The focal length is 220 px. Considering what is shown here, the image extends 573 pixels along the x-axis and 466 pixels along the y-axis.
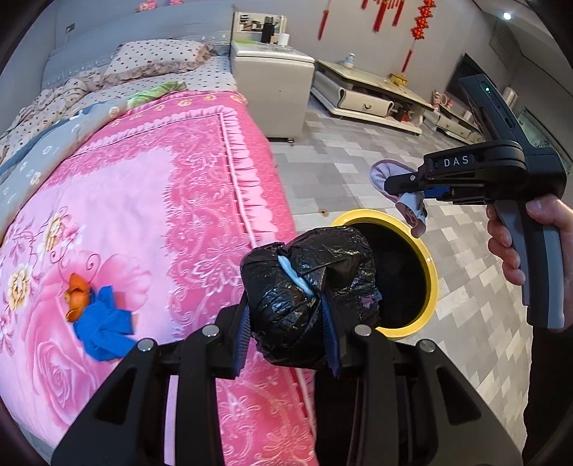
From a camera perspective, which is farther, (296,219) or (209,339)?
(296,219)

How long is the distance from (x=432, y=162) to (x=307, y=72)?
1.218 meters

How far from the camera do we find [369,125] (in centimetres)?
191.3

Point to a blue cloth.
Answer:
(104,330)

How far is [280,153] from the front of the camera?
4.296ft

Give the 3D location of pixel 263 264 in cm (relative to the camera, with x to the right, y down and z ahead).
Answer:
(-1.3, 1.7, 11.5)

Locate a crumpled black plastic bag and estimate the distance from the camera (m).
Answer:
(308, 286), 0.104 m

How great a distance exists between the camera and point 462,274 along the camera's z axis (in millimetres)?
1012

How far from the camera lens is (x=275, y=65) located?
937mm

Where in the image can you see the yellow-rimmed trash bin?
[426,255]

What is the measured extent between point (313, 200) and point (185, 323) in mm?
967

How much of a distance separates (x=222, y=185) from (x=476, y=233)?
6.183 ft

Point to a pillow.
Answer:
(157,57)

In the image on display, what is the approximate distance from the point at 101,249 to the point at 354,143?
173.9cm

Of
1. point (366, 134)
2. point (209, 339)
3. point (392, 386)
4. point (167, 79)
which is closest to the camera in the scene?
point (392, 386)

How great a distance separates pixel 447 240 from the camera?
1150 mm

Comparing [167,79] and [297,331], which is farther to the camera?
[167,79]

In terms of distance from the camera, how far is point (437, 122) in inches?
96.35

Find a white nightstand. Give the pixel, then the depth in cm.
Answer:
(271, 93), 106.5 cm

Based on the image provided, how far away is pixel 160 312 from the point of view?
21.9cm

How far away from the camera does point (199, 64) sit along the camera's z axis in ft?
3.471

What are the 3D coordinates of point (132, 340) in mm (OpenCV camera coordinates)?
(-176, 122, 181)

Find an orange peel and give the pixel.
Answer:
(76, 293)
